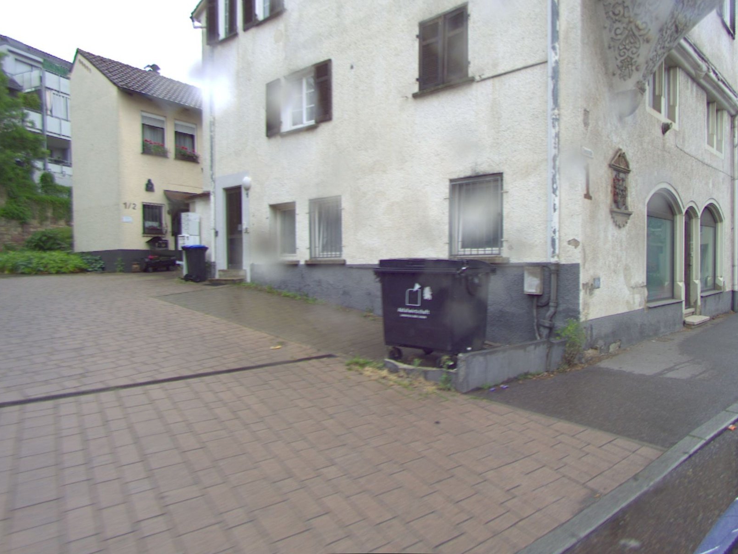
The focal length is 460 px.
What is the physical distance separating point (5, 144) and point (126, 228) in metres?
16.3

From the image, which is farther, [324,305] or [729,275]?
[729,275]

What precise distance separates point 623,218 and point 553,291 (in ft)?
6.24

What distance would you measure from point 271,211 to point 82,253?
1178cm

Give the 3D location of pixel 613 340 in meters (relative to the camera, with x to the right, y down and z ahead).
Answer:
(3.80, 0.94, 7.00)

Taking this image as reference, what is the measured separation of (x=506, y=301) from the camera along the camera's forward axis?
7052 millimetres

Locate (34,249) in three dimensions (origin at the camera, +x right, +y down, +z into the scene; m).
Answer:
(-12.96, -1.04, 18.16)

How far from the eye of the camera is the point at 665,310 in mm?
8649

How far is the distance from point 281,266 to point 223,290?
1368 millimetres

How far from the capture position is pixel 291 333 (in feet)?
23.2

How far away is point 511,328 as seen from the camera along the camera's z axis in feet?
22.9

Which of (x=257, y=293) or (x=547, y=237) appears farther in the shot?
(x=257, y=293)

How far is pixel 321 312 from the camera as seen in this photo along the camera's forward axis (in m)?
8.62

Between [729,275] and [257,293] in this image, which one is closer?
[257,293]

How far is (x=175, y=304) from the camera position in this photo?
889 cm

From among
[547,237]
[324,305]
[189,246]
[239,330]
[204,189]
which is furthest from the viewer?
[204,189]

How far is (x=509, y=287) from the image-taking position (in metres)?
7.01

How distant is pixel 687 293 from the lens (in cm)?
1026

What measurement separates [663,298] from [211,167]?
11.0 m

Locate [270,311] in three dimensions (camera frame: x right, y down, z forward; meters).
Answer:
(-1.80, 0.61, 8.52)

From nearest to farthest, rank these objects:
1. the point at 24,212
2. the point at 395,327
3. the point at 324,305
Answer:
1. the point at 395,327
2. the point at 324,305
3. the point at 24,212

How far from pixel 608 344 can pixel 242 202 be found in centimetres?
855

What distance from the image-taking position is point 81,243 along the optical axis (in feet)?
60.7
